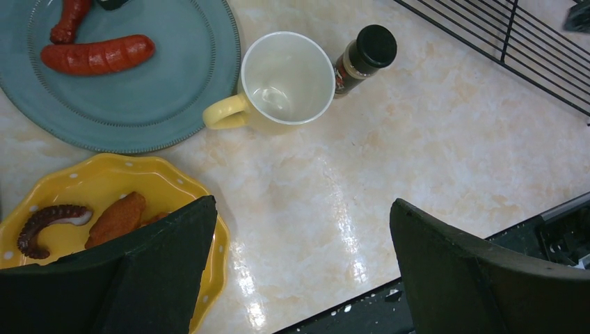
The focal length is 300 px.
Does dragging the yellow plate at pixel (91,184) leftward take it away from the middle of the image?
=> Yes.
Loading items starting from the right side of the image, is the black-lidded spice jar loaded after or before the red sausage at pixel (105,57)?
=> Before.
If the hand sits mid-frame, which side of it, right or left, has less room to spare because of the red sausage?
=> Left.
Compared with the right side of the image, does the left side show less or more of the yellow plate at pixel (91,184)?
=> More.
